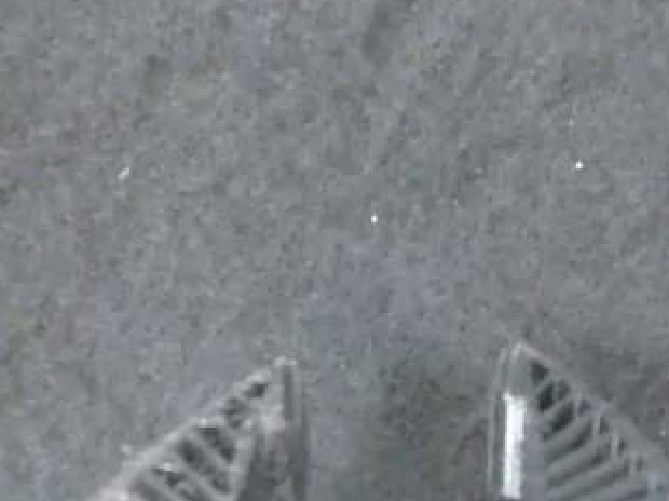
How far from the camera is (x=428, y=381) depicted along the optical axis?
13.8 centimetres

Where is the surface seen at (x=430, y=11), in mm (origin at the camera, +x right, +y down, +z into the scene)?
(14, -35, 143)

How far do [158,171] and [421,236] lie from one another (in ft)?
0.129

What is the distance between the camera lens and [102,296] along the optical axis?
14.2 centimetres

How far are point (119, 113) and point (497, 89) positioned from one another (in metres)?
0.055

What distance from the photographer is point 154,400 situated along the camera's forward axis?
0.141 meters

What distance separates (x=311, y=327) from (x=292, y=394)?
22 mm

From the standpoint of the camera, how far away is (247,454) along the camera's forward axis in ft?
0.357

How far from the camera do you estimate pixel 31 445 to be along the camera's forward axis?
141mm

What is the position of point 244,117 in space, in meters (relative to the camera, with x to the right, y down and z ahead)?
(-0.013, -0.019, 0.143)

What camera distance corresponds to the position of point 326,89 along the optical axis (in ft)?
0.470

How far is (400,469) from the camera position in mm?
137

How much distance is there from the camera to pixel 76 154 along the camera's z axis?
5.70 inches

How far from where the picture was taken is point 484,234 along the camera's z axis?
5.49 inches

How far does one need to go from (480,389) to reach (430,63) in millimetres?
48

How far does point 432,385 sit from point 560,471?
0.113 feet

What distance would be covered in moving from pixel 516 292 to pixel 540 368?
20 millimetres

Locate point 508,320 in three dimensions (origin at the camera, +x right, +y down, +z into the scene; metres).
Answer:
(0.025, 0.010, 0.138)
